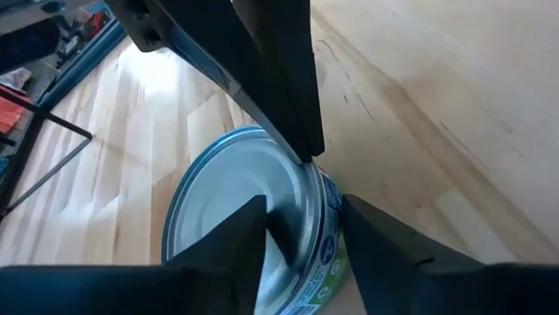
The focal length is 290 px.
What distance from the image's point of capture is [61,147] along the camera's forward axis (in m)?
0.416

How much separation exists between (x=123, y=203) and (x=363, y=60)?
219 millimetres

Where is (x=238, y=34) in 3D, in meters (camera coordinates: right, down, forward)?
(-0.012, -0.036, 0.085)

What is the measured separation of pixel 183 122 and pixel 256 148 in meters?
0.148

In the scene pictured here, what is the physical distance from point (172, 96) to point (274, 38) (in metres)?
0.225

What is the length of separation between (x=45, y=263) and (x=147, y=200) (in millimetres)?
146

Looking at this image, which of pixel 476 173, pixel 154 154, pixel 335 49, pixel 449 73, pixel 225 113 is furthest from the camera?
pixel 154 154

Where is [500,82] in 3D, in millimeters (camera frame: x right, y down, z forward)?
(92, -31, 118)

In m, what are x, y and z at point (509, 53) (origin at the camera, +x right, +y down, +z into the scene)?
(0.099, -0.045, 0.121)

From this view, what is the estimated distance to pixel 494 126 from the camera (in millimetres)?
111

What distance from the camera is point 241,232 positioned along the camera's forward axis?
0.240 ft

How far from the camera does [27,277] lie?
0.035m

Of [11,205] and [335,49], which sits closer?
[335,49]

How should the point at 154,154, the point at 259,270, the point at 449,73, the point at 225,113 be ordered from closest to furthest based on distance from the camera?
the point at 259,270, the point at 449,73, the point at 225,113, the point at 154,154

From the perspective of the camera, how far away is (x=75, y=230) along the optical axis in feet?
0.883

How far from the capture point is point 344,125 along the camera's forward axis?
0.500 ft

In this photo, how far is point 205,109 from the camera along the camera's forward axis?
0.783 ft

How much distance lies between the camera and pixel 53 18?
10.6 centimetres

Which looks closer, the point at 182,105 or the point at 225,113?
the point at 225,113

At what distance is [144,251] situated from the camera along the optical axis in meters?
0.197

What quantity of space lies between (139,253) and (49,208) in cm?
21.7

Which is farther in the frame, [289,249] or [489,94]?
[489,94]
